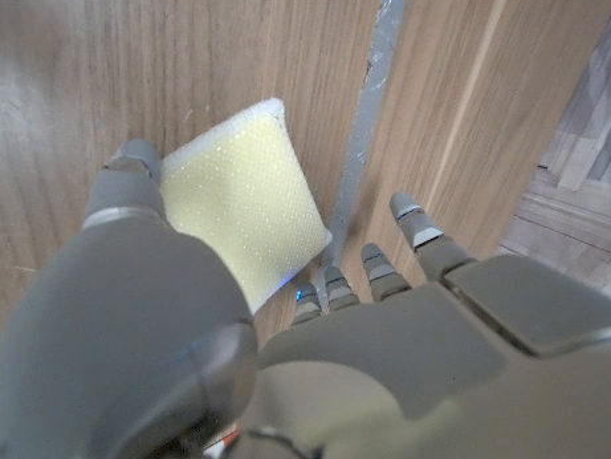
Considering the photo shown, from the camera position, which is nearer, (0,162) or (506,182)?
(0,162)

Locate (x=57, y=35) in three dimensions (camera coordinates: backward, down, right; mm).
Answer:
(-108, -67, -94)

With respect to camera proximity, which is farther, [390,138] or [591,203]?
[591,203]

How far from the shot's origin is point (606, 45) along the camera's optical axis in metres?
0.304

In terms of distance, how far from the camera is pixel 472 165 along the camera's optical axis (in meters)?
0.282

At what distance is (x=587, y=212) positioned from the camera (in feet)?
1.010

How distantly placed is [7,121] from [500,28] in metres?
0.302

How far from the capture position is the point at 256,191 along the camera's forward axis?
158 mm

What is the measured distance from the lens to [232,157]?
0.476ft

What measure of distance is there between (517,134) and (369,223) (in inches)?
7.23

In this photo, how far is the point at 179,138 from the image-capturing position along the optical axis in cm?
14.4

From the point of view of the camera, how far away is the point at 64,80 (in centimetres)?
11.4

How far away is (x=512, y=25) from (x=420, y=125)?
100 mm

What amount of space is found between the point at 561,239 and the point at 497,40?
208 mm

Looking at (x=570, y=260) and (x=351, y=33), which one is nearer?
(x=351, y=33)

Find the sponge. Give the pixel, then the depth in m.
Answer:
(245, 211), 0.159 m

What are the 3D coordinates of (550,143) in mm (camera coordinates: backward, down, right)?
(-338, -85, 265)

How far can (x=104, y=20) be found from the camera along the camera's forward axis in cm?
11.4
